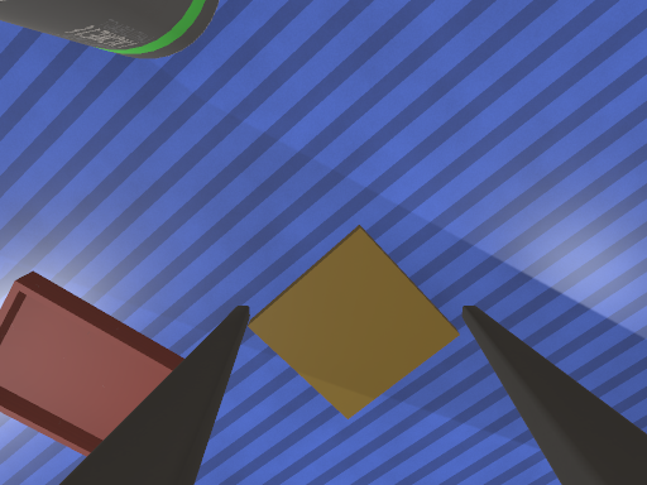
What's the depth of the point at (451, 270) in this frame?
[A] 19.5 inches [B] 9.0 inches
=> [B] 9.0 inches
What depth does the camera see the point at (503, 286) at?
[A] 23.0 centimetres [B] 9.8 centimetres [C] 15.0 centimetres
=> [A] 23.0 centimetres
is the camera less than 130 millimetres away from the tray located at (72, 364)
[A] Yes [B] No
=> [B] No
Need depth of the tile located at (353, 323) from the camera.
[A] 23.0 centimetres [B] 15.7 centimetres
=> [A] 23.0 centimetres
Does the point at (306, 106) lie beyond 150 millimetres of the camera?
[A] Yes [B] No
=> [A] Yes
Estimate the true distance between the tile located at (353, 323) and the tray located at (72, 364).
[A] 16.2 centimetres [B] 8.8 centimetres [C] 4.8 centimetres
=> [A] 16.2 centimetres
